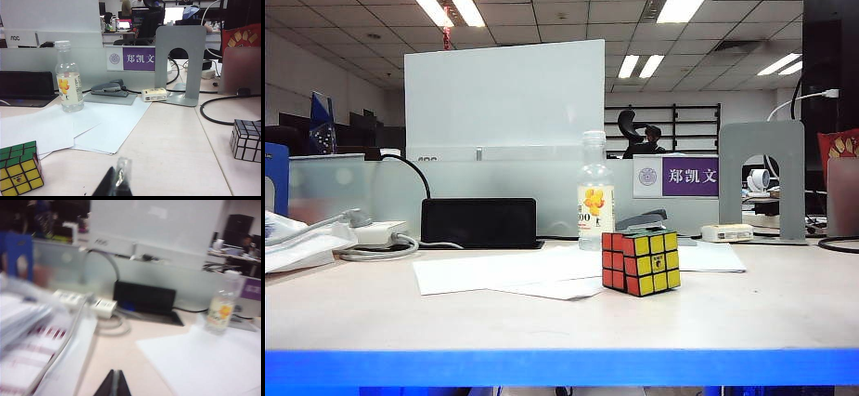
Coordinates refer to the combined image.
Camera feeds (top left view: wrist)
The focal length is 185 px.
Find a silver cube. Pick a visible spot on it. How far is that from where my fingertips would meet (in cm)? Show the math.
Where the fingertips would meet: pixel (115, 169), depth ≈ 9.6 cm
Silver cube: pixel (247, 140), depth ≈ 34.0 cm
Ahead = object depth - fingertip depth = 34.0 - 9.6 = 24.4 cm
Right of the fingertips ≈ 21.7 cm
Down from the fingertips ≈ 4.1 cm
Total distance = √(ahead² + right² + down²) = √(24.4² + 21.7² + 4.1²) = 32.9 cm
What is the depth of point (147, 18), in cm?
147.4
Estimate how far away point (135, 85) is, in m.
0.68
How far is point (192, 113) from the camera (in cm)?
53.2
